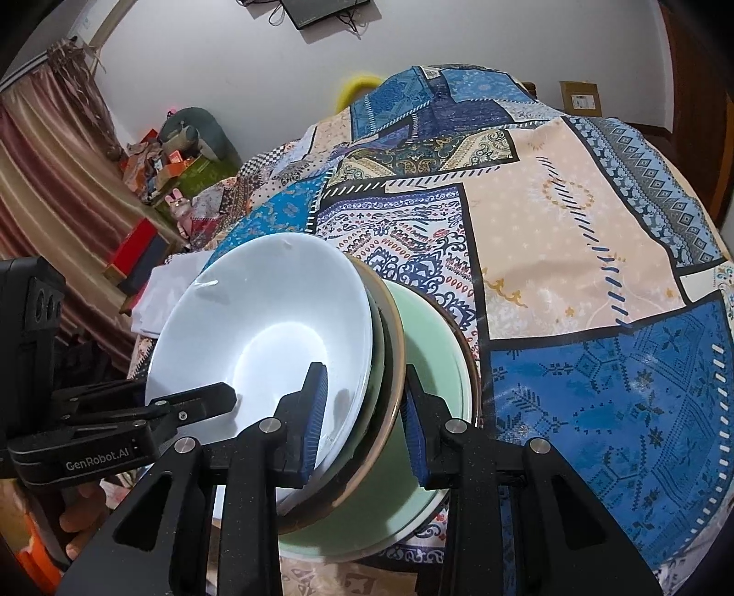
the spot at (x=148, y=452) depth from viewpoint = 0.082 metres.
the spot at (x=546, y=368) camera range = 0.137 metres.
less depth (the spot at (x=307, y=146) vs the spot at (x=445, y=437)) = The spot at (x=445, y=437).
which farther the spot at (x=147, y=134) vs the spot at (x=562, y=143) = The spot at (x=147, y=134).
